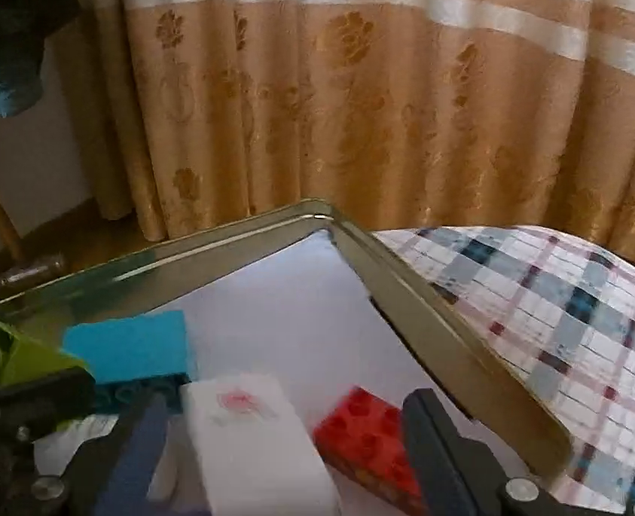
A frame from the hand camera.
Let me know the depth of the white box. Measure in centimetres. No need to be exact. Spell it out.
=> Fifteen centimetres
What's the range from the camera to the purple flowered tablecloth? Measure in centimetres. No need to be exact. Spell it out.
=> Not in frame
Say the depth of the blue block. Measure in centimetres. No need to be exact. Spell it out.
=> Twenty centimetres
